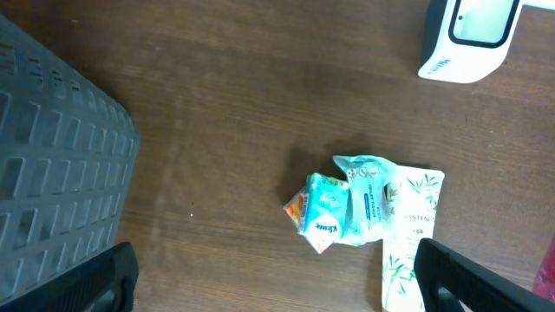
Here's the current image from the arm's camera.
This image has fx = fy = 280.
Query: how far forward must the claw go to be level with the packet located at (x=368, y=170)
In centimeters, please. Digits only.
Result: 24.1
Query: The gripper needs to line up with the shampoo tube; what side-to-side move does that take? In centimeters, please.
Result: right by 18.2
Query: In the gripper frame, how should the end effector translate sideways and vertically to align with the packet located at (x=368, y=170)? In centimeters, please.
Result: right by 11.5, down by 10.0
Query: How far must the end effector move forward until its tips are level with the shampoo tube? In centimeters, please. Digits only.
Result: 24.6
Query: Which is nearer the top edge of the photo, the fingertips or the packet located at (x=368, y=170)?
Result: the packet located at (x=368, y=170)
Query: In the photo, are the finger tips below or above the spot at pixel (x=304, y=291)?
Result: above
